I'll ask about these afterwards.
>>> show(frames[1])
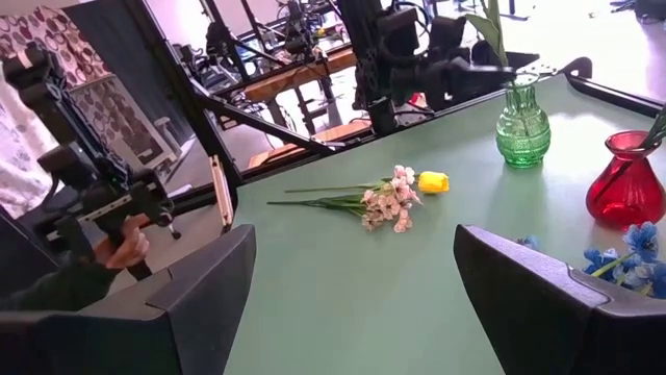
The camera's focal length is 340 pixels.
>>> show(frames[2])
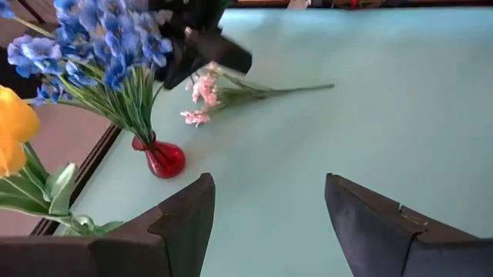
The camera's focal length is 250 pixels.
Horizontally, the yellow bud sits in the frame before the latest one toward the right.
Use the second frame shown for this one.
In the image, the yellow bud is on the left.
